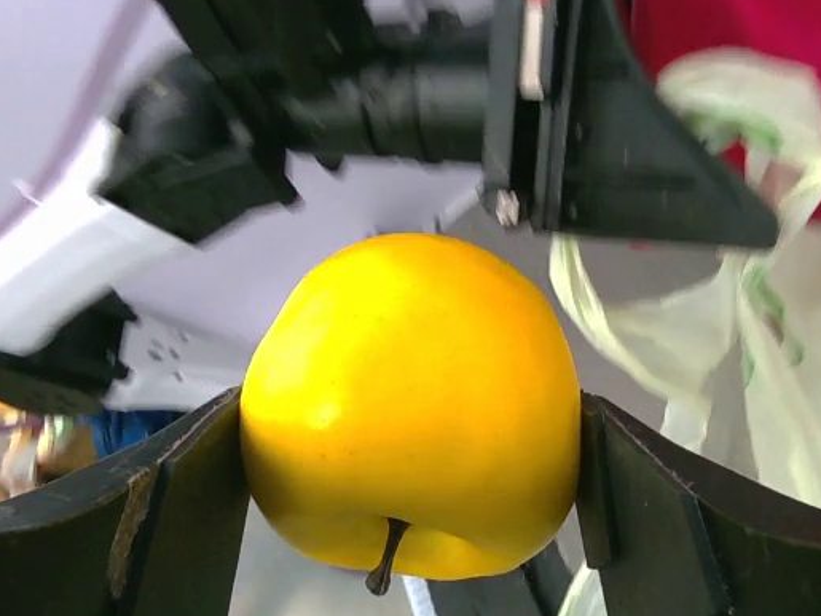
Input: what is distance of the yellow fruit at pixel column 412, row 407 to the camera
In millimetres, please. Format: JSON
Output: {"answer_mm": 111}
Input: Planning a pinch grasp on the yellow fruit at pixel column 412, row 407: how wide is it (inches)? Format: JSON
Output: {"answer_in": 2.7}
